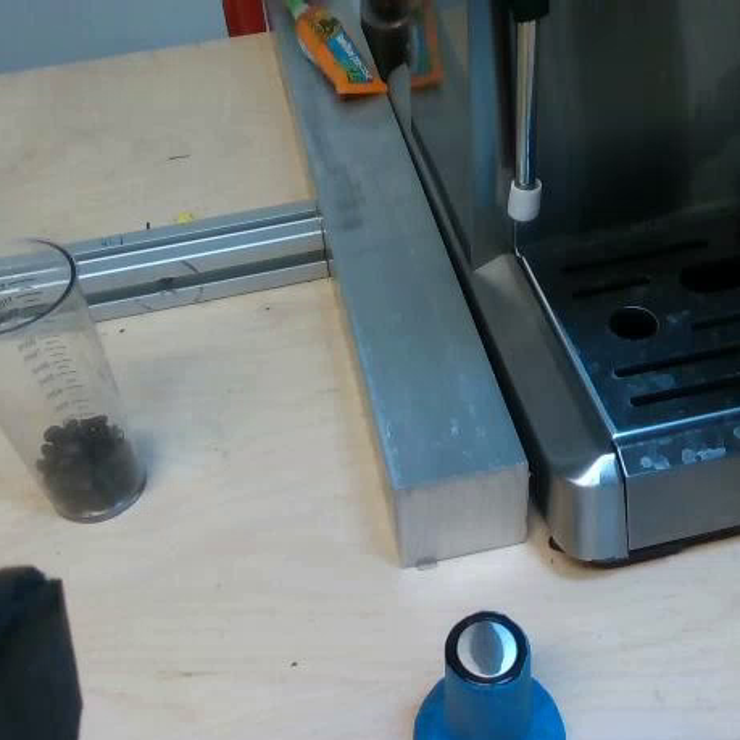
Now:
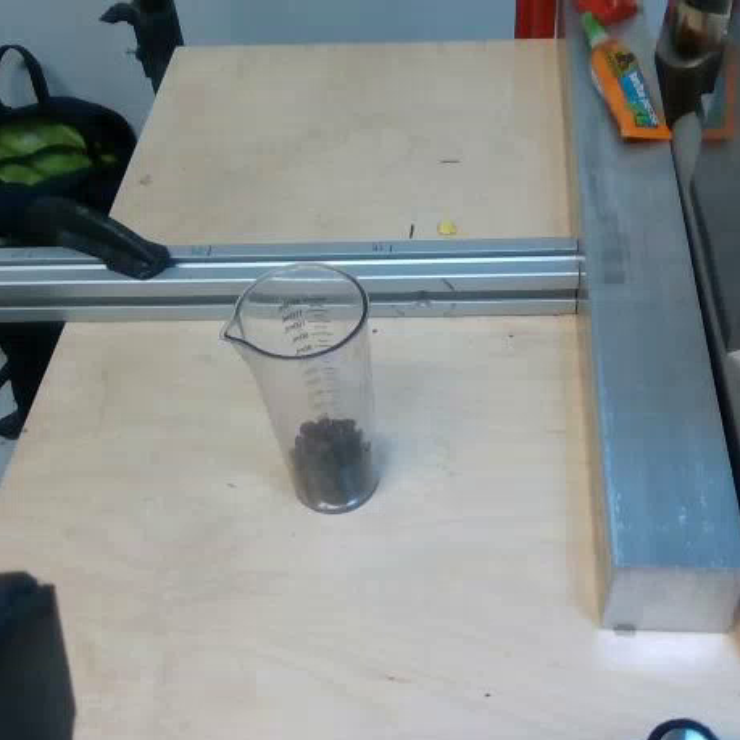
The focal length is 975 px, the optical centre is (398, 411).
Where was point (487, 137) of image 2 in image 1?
[214, 130]
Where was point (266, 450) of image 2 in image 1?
[16, 473]
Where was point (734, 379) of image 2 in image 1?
[483, 294]
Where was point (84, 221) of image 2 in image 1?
out of view
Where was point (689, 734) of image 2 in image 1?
[489, 626]
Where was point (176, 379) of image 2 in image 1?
out of view
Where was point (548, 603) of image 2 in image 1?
[345, 557]
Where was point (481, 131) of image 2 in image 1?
[206, 125]
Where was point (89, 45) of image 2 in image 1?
out of view
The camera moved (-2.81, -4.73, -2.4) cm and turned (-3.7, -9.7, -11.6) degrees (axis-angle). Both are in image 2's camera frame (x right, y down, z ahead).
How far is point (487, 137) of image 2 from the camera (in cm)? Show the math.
Match in image 1: (214, 130)
Lens distortion: small
Corrected for the turn = (214, 130) rotated by (3.7, 9.7, 11.6) degrees = (445, 50)
Shift in y = 50 - 137 = -87 px
Pixels from centre = 50 - 411 = -361 px
Depth = (focal length * move down - pixels from centre * move ahead) / shift = (975 * (-4.73) - (-361) * (-2.4)) / (-87) = (-4611.75 - 866.4) / (-87) = -5478.15 / (-87) = 63.0 cm
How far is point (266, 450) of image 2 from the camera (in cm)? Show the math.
Match in image 1: (16, 473)
Lens distortion: small
Corrected for the turn = (16, 473) rotated by (3.7, 9.7, 11.6) degrees = (197, 351)
Shift in y = 351 - 450 = -99 px
Pixels from centre = 351 - 411 = -60 px
Depth = (focal length * move down - pixels from centre * move ahead) / shift = (975 * (-4.73) - (-60) * (-2.4)) / (-99) = (-4611.75 - 144) / (-99) = -4755.75 / (-99) = 48.0 cm
